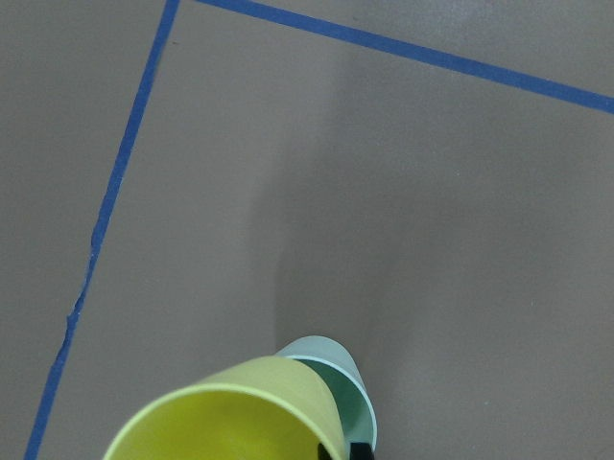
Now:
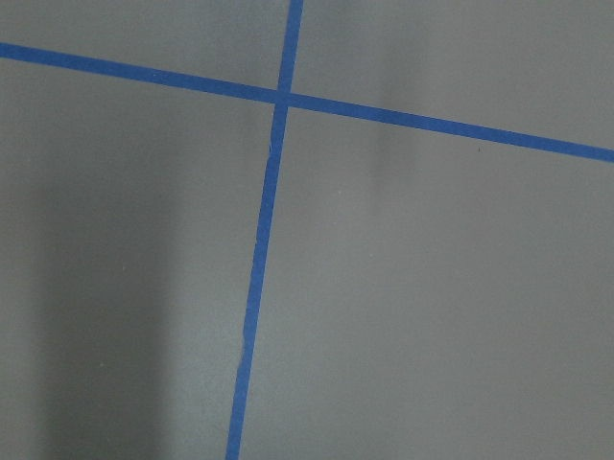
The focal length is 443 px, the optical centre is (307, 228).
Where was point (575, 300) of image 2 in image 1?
out of view
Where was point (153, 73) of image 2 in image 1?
[606, 101]
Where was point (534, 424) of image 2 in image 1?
out of view
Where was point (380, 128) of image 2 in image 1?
out of view
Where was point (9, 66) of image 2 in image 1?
[459, 79]
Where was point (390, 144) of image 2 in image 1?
out of view
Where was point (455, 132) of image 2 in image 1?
out of view
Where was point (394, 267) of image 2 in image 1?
out of view
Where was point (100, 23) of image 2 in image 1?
[559, 44]
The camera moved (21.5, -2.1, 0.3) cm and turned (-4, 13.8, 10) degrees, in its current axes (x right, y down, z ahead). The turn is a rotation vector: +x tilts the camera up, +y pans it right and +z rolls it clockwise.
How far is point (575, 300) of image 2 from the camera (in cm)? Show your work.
Match in image 1: out of view, so can't triangulate
Depth ≈ 37.9 cm
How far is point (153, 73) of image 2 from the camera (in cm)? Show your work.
Match in image 1: (606, 101)
Lens distortion: small
Without the rotation = (606, 101) rotated by (4, -13.8, -10) degrees = (450, 46)
Disparity in x = 450 − 153 = 297 px
Pixels from centre = 450 − 307 = 143 px
Depth = (focal length × move right − pixels from centre × move ahead) / disparity = (443 × 21.5 − 143 × 0.3) / 297 = (9524.5 − 42.9) / 297 = 9481.6 / 297 = 31.9 cm
